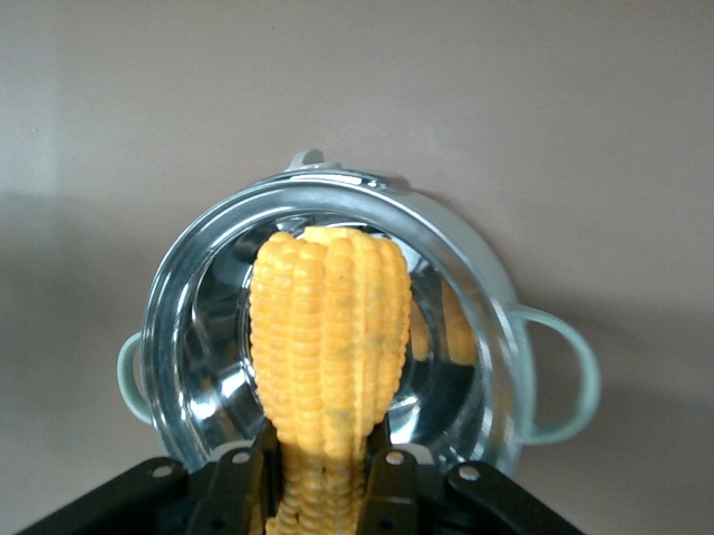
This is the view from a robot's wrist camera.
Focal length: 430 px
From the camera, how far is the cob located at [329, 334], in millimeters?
roughly 128 millimeters
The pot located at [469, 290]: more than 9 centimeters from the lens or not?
yes
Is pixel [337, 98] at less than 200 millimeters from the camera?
no
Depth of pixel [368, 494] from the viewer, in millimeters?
roughly 98 millimeters
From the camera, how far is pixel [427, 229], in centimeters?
roughly 21.2 centimeters
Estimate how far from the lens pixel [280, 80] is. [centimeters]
roughly 37.2 centimeters
